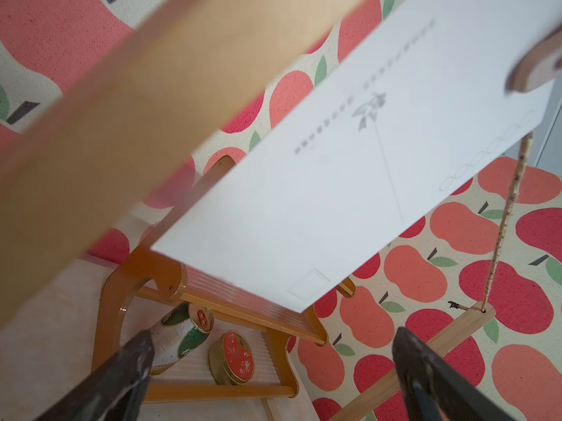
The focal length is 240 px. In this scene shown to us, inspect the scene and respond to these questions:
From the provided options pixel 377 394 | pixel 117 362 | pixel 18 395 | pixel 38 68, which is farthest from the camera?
pixel 377 394

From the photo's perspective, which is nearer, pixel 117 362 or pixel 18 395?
pixel 117 362

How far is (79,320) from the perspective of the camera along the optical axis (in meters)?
0.33

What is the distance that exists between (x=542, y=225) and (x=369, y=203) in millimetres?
840

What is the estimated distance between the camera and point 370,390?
0.44 m

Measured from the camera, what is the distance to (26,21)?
0.26m

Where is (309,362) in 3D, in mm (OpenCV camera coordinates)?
(94, 487, 820)

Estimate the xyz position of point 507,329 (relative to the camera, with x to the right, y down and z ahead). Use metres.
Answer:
(0.568, 0.281, 0.625)

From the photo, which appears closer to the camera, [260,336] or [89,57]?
[89,57]

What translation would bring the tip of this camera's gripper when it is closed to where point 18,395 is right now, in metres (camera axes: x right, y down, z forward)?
(-0.267, 0.131, 0.137)

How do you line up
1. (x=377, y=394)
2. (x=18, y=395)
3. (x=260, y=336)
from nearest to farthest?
1. (x=18, y=395)
2. (x=377, y=394)
3. (x=260, y=336)

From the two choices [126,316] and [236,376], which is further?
[236,376]

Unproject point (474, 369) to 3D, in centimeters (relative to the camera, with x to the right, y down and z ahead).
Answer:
(48.4, 37.6, 62.3)

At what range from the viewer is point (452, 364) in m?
0.65

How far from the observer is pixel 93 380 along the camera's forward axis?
0.07 metres

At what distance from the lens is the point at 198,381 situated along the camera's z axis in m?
0.42

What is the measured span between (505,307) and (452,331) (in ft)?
1.23

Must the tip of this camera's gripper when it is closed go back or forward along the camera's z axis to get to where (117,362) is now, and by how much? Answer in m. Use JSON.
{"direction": "back", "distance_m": 0.022}

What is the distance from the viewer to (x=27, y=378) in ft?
0.81

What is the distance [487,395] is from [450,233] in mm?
397

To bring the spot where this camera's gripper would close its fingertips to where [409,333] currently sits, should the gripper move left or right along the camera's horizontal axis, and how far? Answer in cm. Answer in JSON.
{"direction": "right", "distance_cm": 5.2}

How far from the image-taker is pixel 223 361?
1.496 feet

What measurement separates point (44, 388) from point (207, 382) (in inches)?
9.90

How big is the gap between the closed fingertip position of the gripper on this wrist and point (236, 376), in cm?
44.3

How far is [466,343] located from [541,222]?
0.38m

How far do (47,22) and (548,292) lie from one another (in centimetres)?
108.6

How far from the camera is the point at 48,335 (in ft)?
0.94
